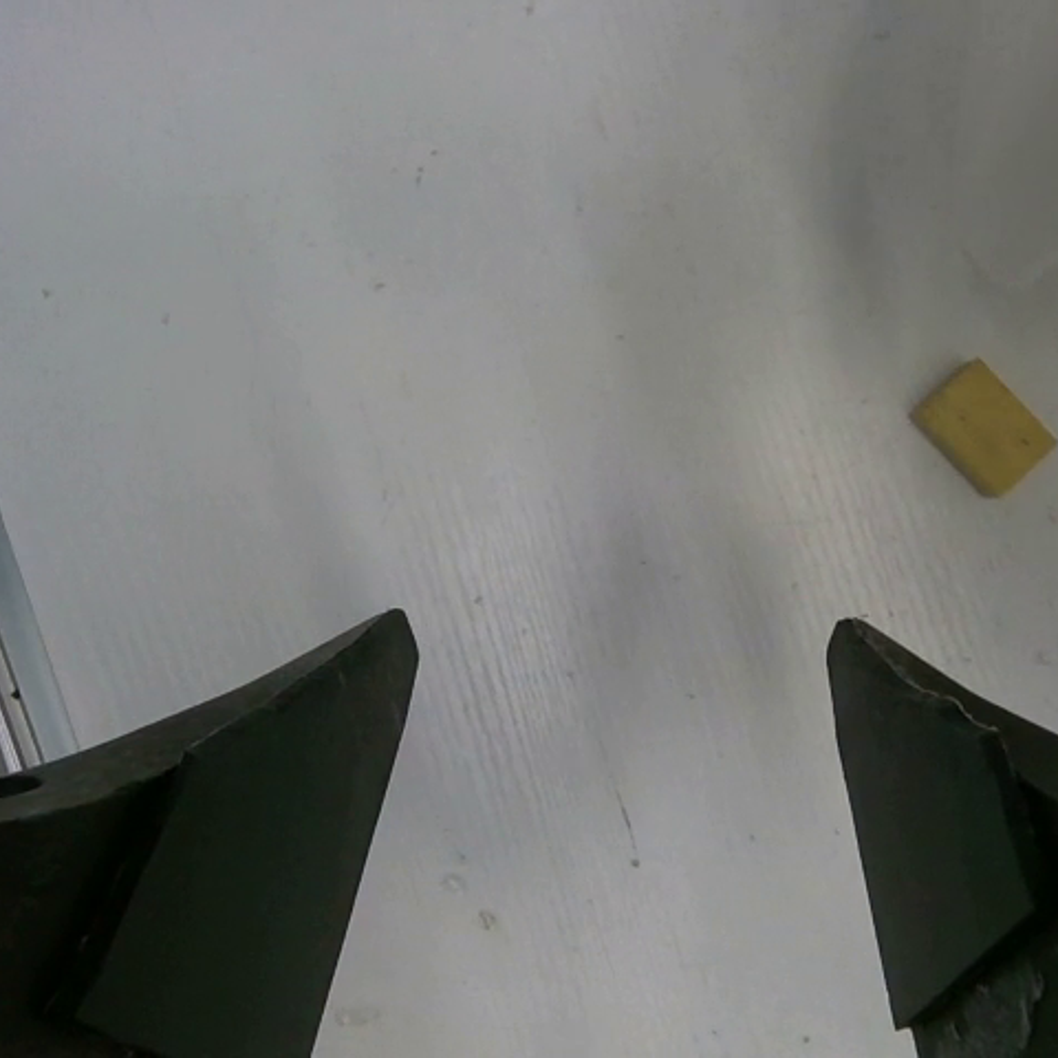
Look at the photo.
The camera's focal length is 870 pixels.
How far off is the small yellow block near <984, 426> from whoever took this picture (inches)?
I'd say 9 inches.
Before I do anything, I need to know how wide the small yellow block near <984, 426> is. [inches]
I'd put it at 1 inch.
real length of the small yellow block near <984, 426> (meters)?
Approximately 0.03 meters.
